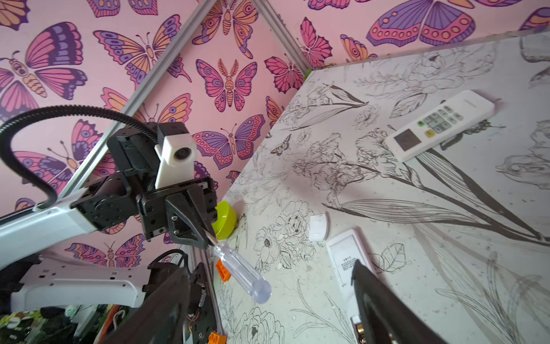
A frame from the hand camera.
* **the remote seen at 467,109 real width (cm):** 5.3
